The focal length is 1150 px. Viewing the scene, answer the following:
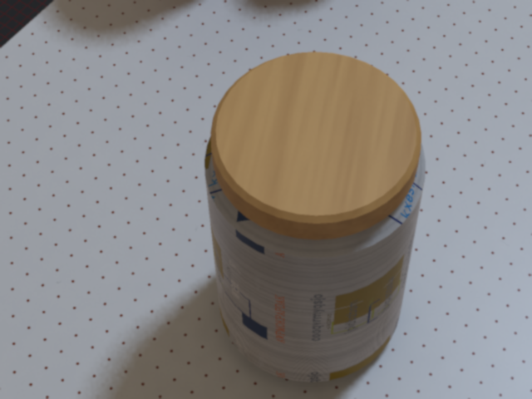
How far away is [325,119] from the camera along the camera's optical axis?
0.415m

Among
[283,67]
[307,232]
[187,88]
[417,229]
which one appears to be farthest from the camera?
[187,88]

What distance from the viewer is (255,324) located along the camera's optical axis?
46.9 centimetres

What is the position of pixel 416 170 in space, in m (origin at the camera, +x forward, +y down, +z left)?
(0.417, -0.010, -0.055)

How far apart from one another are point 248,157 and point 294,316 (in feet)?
0.246

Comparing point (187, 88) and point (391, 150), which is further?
point (187, 88)

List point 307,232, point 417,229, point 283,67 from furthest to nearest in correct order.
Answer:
point 417,229 > point 283,67 > point 307,232

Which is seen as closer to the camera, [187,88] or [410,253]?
[410,253]

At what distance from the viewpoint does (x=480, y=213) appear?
0.551m

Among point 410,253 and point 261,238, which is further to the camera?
point 410,253

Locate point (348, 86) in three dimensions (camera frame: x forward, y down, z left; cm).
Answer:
(42.2, -4.1, -3.0)

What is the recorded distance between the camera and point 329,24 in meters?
0.616

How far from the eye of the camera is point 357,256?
1.349 ft

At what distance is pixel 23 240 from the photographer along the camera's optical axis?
547 millimetres

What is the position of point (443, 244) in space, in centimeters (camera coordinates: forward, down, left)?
(54.2, 2.1, -8.4)

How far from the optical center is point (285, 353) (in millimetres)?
479

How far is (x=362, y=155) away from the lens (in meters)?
0.406

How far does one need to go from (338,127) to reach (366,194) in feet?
0.098

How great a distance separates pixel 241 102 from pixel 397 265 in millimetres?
89

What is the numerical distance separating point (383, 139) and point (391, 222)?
3.0 cm

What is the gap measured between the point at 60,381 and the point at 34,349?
0.020 meters

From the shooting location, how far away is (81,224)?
55.1 centimetres

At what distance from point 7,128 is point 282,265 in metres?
0.224
